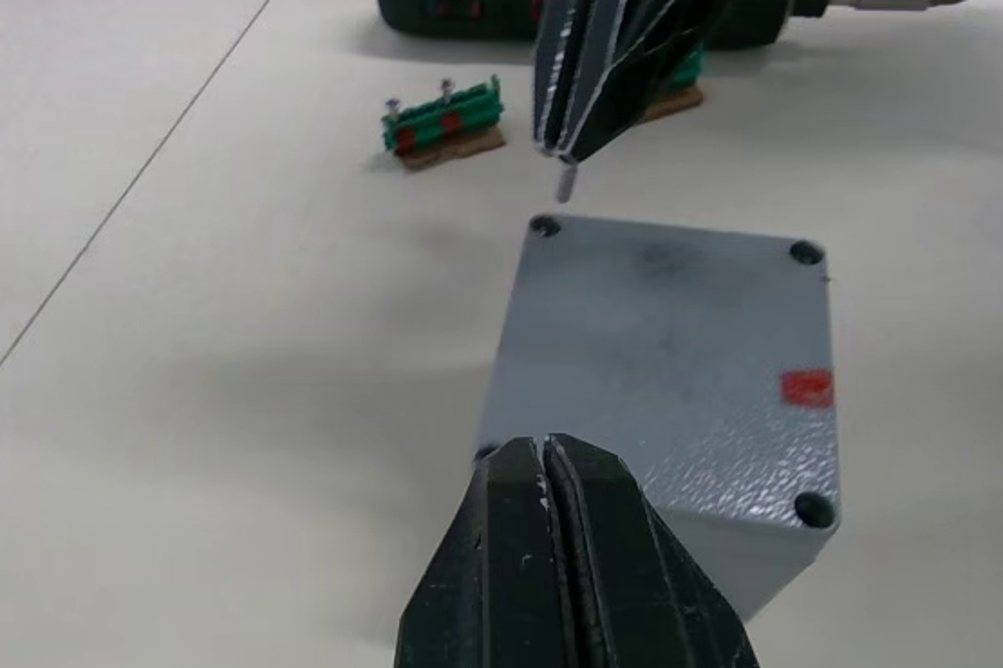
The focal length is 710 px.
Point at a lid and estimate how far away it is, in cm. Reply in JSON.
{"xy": [673, 333], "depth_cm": 14.3}
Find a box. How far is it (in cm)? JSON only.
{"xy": [743, 549], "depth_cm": 12.7}
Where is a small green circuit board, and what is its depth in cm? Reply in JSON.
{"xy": [441, 125], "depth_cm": 24.8}
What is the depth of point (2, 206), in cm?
27.8
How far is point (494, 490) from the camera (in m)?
0.074
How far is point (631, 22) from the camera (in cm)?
13.4
